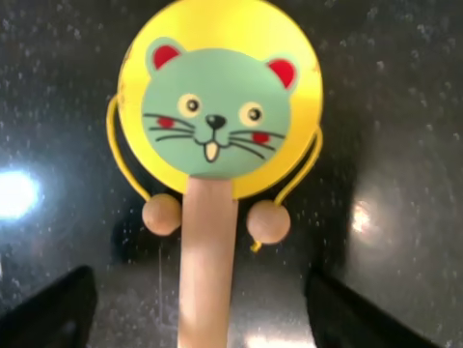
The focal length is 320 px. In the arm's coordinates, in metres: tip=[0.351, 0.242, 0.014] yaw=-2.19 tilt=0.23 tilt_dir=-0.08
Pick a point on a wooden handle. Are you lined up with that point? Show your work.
Wooden handle: pixel (203, 261)
Going straight down, the gripper lands at: (206, 274)
Offset right in the image: about 0.001 m
Offset up in the image: about 0.013 m
Image right, in the arm's axes = (cos(yaw), sin(yaw)) = (cos(-2.19), sin(-2.19)) = (-0.580, -0.814)
Image up, in the arm's axes = (-sin(yaw), cos(yaw)) = (0.814, -0.580)
Move = offset right * image right + offset up * image up = 0.001 * (-0.580, -0.814) + 0.013 * (0.814, -0.580) = (0.010, -0.008) m
Goal = tip + move = (0.351, 0.242) + (0.010, -0.008) = (0.361, 0.234) m
Length of the move = sqrt(0.010^2 + (-0.008)^2) = 0.013 m
Lined up (within 0.02 m)? 0.013 < 0.02, so yes
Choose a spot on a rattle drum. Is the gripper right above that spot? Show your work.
Rattle drum: pixel (217, 101)
Going straight down, the gripper lands at: (206, 274)
Offset right in the image: about 0.003 m
Offset up in the image: about 0.054 m
Image right, in the arm's axes = (cos(yaw), sin(yaw)) = (cos(-2.19), sin(-2.19)) = (-0.580, -0.814)
Image up, in the arm's axes = (-sin(yaw), cos(yaw)) = (0.814, -0.580)
Move = offset right * image right + offset up * image up = 0.003 * (-0.580, -0.814) + 0.054 * (0.814, -0.580) = (0.042, -0.034) m
Goal = tip + move = (0.351, 0.242) + (0.042, -0.034) = (0.393, 0.208) m
Length of the move = sqrt(0.042^2 + (-0.034)^2) = 0.054 m
Lined up (within 0.02 m)? 0.054 >= 0.02, so no
